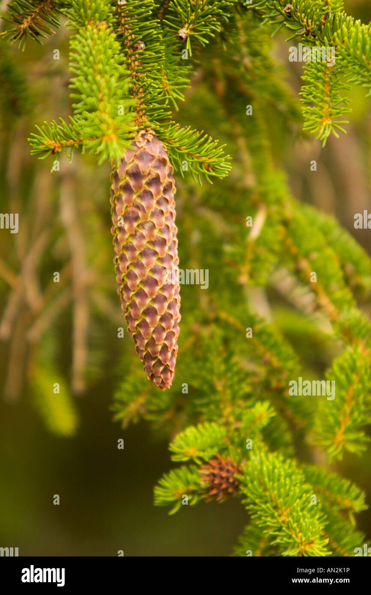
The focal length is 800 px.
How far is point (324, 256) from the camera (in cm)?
53.3
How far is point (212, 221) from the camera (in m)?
0.562
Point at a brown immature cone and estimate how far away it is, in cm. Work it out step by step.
Position in the image: (148, 253)
Opposite edges: (139, 133), (161, 388)
Apparent size = sqrt((161 - 139)**2 + (388 - 133)**2) = 256 px
Real size ~ 12.3 cm
Depth = focal length * real size / apparent size = 800 * 12.3 / 256 = 38.4 cm
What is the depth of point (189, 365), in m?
0.503
